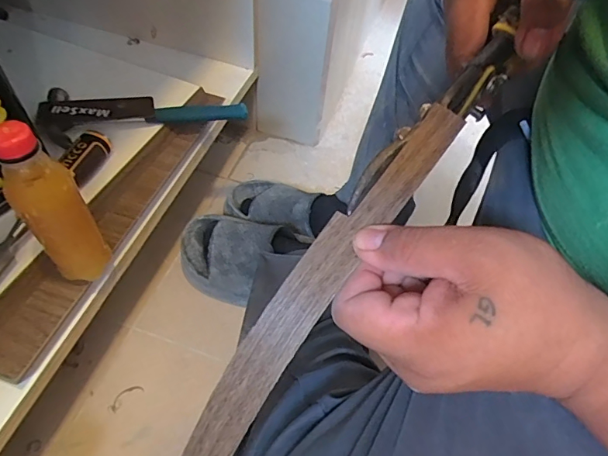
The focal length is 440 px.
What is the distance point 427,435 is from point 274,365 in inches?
3.23

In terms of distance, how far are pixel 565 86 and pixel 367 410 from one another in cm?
22.4

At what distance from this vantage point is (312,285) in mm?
218

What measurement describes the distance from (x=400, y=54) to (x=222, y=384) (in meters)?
0.493

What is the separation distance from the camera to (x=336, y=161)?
2.662ft

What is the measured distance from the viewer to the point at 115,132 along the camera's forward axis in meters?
0.539

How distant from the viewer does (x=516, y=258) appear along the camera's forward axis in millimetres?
179

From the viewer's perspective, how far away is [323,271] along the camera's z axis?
0.220 m

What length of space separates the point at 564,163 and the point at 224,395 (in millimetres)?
236

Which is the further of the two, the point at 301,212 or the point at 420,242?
the point at 301,212

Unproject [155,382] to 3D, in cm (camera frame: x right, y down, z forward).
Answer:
(-18.8, 19.6, 55.4)

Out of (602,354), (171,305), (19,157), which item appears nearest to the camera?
(602,354)

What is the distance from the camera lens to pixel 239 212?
0.665 metres

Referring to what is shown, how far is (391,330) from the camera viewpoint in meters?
0.188

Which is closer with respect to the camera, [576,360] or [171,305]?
[576,360]

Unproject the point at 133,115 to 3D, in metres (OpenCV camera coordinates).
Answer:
(-0.217, -0.143, 0.554)

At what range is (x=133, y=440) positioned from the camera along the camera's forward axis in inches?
20.18

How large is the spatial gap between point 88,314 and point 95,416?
15.4cm

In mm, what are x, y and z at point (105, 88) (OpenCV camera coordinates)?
(-303, -212, 666)

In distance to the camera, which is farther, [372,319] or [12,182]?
[12,182]

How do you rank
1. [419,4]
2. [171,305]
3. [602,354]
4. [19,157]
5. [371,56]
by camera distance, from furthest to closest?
[371,56] → [171,305] → [419,4] → [19,157] → [602,354]

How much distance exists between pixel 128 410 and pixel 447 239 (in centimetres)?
49.0

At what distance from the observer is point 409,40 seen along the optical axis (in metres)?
0.558
